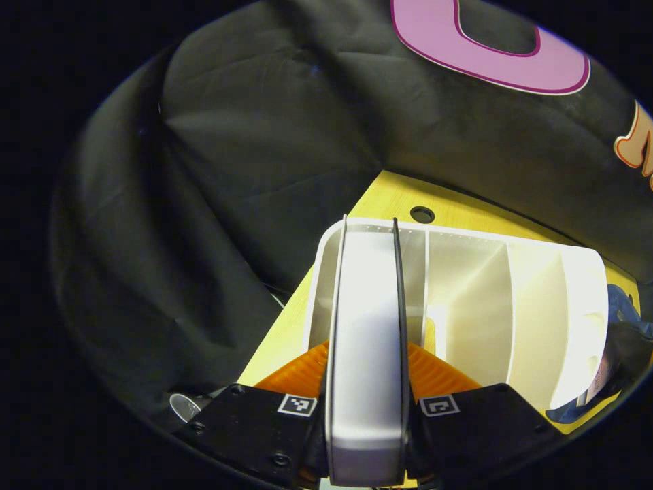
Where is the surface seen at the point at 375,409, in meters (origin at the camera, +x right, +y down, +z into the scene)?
(0.017, 0.083, 0.068)

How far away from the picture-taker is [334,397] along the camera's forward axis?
75 mm

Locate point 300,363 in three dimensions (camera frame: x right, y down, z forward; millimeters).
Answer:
(-17, 71, 101)

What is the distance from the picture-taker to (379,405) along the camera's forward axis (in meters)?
0.069

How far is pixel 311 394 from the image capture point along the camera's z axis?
0.074 m

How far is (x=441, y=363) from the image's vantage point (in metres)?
0.086

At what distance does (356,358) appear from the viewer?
0.297 ft

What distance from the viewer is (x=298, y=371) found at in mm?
93

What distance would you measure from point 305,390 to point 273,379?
0.018 metres

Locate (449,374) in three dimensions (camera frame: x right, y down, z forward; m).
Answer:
(0.056, 0.073, 0.075)

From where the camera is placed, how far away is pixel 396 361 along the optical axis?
0.086 meters

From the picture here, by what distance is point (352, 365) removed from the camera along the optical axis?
8.8 cm

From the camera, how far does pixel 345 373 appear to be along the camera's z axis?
85 mm
